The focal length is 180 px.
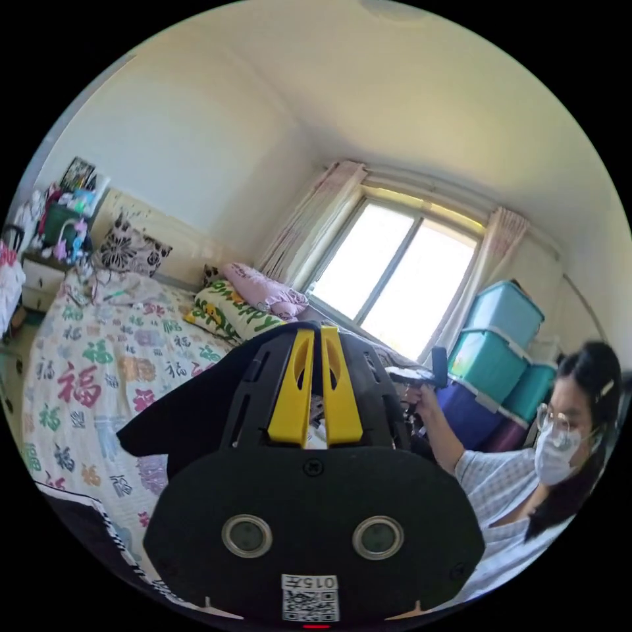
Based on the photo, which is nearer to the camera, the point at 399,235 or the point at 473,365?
the point at 473,365

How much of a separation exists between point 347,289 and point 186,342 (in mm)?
1631

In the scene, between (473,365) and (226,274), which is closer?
(473,365)

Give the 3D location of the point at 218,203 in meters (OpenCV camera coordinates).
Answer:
(-1.137, -1.333, 1.633)

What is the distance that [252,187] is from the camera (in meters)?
1.789

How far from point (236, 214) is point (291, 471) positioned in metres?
2.457

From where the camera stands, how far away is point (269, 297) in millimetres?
1490

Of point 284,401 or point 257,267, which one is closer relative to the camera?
point 284,401

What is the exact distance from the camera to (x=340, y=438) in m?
0.060

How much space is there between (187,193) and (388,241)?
2.234m

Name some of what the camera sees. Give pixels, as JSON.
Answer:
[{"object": "black shirt", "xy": [191, 408]}]

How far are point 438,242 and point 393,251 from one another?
50.2 cm

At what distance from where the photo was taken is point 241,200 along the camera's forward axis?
1797 millimetres

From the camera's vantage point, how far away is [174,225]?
1.351m

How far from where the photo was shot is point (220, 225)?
1.788 meters

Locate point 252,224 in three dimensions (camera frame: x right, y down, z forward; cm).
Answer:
(-86.8, -125.4, 208.2)

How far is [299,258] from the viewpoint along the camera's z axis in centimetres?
202.8

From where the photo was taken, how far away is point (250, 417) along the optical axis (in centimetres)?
6.5
